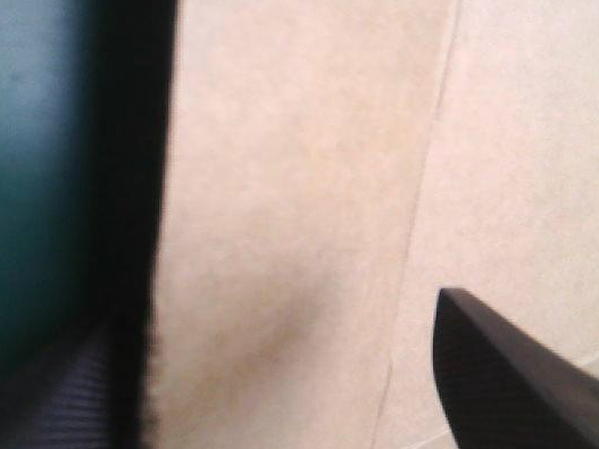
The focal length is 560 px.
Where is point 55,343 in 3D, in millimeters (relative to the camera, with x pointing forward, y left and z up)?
(96, 42, -20)

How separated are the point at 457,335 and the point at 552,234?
14.3 cm

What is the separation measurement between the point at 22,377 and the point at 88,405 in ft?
0.047

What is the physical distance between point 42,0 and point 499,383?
0.322ft

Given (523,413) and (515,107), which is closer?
(523,413)

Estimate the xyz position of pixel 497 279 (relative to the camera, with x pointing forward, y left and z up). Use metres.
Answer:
(0.214, -0.073, -0.020)

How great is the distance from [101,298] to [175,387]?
2.5 centimetres

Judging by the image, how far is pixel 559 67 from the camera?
0.192 metres

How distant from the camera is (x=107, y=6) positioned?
0.321ft

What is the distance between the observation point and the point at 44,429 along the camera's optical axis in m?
0.080

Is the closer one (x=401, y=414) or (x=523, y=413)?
(x=523, y=413)

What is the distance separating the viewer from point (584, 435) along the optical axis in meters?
0.070

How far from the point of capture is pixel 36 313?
110mm

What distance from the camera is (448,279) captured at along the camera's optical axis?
0.634 ft

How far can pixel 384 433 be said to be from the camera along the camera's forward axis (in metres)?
0.200

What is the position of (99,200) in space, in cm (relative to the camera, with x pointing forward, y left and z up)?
(10.9, 3.9, 0.5)

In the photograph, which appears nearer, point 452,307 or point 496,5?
point 452,307

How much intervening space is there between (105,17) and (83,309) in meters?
0.058

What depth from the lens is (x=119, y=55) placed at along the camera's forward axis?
0.102 m

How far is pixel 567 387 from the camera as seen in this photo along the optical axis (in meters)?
0.082

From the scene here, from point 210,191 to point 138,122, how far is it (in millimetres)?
23
